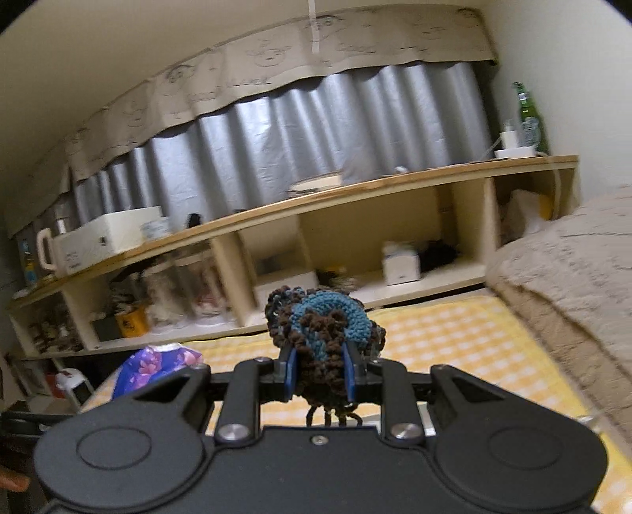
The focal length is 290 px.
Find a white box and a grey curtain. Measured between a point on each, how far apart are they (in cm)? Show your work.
White box: pixel (401, 263), depth ≈ 77.1 cm
Grey curtain: pixel (316, 131), depth ≈ 90.1 cm
Gap in the image plane ≈ 50.4 cm
Depth gap = 90.1 - 77.1 = 13.0 cm
Distance = sqrt(gap in the image plane^2 + depth gap^2) = sqrt(50.4^2 + 13.0^2) = 52.0 cm
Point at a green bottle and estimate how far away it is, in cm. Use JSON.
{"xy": [527, 114], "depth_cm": 66.9}
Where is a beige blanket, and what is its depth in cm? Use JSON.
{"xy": [572, 276], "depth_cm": 35.2}
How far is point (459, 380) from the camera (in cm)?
7.8
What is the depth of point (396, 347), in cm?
56.9
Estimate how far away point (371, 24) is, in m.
0.745
